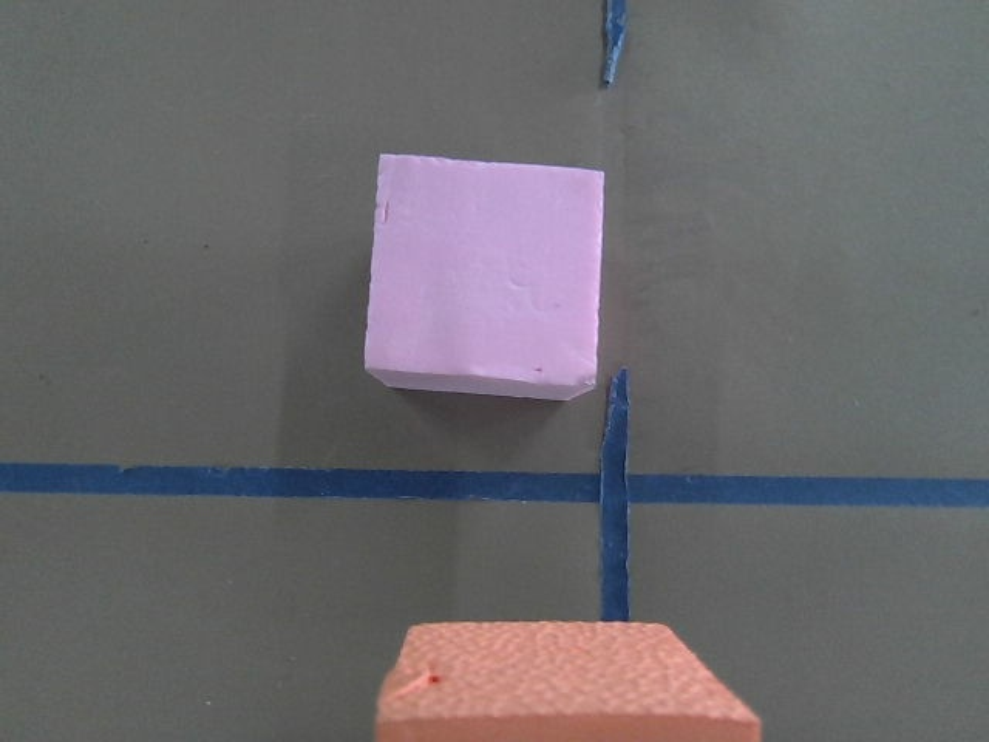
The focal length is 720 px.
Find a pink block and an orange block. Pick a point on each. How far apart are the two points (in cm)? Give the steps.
Pink block: at (486, 262), depth ≈ 19.3 cm
Orange block: at (516, 680), depth ≈ 10.2 cm
Difference in the image plane ≈ 7.4 cm
Depth difference = 19.3 − 10.2 = 9.1 cm
Straight-line distance = √(difference in the image plane² + depth difference²) = √(7.4² + 9.1²) = 11.7 cm
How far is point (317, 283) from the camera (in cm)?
24.9
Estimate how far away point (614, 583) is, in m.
0.243
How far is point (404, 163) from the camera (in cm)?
19.5
